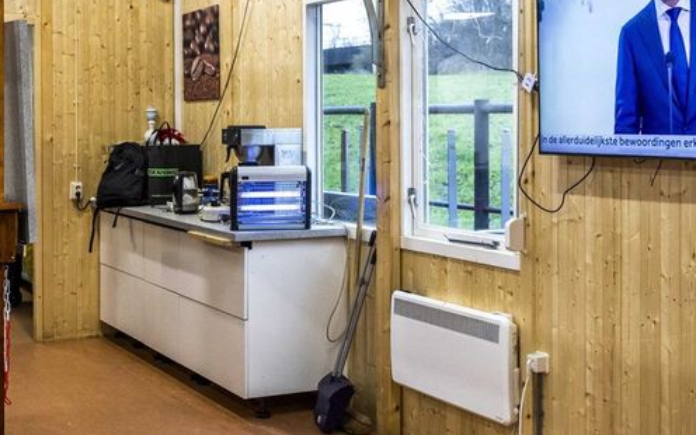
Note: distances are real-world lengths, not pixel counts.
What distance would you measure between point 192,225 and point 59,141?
2006 millimetres

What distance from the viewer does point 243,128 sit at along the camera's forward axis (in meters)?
5.79

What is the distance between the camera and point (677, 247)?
3.66m

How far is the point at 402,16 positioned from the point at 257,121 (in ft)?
5.54

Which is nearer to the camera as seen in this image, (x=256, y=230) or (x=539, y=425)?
(x=539, y=425)

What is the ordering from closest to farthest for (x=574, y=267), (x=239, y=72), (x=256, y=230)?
(x=574, y=267) → (x=256, y=230) → (x=239, y=72)

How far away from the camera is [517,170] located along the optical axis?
4.38 m

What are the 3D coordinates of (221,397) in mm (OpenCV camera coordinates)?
(-693, 980, 5829)

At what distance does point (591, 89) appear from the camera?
3.82m

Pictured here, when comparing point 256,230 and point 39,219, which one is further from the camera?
point 39,219

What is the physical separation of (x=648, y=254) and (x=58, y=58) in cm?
473

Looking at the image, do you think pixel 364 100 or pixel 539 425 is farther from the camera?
pixel 364 100

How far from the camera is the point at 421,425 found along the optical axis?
5.01 m

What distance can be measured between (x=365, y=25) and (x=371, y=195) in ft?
2.90

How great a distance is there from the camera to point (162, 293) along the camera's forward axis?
20.8ft

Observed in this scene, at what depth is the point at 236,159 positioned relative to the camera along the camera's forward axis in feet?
21.7

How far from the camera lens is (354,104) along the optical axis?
18.8 ft

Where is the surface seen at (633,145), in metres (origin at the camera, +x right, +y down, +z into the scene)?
(0.95, -0.24, 3.66)

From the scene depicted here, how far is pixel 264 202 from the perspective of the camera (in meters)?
5.50

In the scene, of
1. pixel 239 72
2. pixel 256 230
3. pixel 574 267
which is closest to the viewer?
pixel 574 267

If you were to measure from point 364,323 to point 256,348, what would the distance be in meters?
0.56

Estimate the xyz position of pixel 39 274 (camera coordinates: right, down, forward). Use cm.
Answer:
(-214, 40, 732)

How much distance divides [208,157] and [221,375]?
1.98 metres
